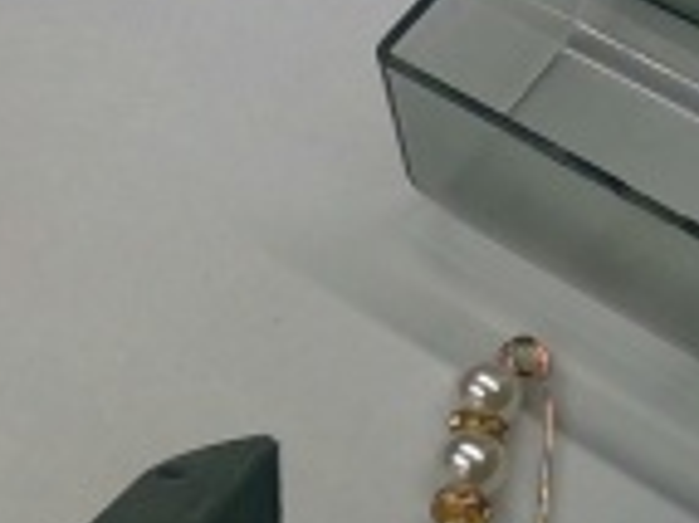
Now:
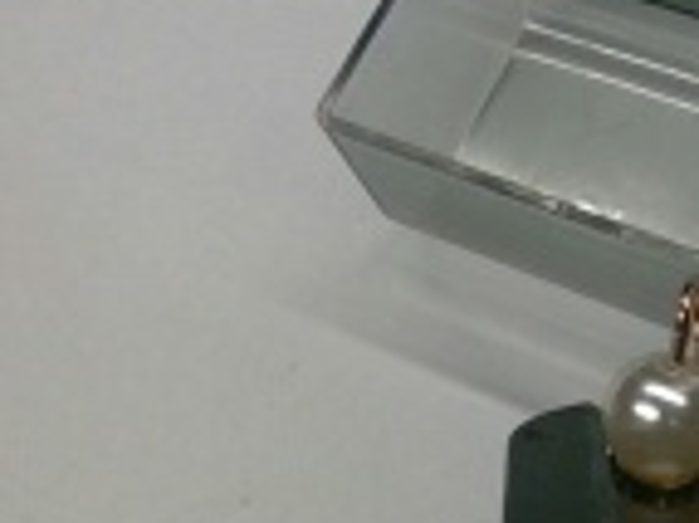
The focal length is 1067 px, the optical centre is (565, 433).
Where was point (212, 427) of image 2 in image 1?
[177, 368]
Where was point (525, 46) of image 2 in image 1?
[574, 46]
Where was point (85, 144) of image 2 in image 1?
[86, 53]
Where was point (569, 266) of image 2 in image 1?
[600, 262]
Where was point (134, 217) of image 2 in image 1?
[127, 137]
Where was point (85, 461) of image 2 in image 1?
[25, 381]
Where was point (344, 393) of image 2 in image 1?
[329, 356]
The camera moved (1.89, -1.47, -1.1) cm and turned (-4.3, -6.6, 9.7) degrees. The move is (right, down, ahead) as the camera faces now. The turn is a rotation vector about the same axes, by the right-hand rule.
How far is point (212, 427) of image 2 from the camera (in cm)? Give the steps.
Match in image 1: (177, 368)
Lens distortion: small
Corrected for the turn = (177, 368) rotated by (4.3, 6.6, -9.7) degrees = (297, 345)
Disparity in x = 297 - 212 = 85 px
Pixels from centre = 297 - 565 = -268 px
Depth = (focal length × move right - pixels from centre × move ahead) / disparity = (1067 × 1.89 - (-268) × (-1.1)) / 85 = (2016.63 - 294.8) / 85 = 1721.83 / 85 = 20.3 cm
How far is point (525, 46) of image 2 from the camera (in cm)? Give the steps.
Match in image 1: (574, 46)
Lens distortion: small
Corrected for the turn = (574, 46) rotated by (4.3, 6.6, -9.7) degrees = (624, -55)
Disparity in y = -55 - 46 = -101 px
Pixels from centre = -55 - 433 = -488 px
Depth = (focal length × move down - pixels from centre × move ahead) / disparity = (1067 × (-1.47) - (-488) × (-1.1)) / (-101) = (-1568.49 - 536.8) / (-101) = -2105.29 / (-101) = 20.8 cm
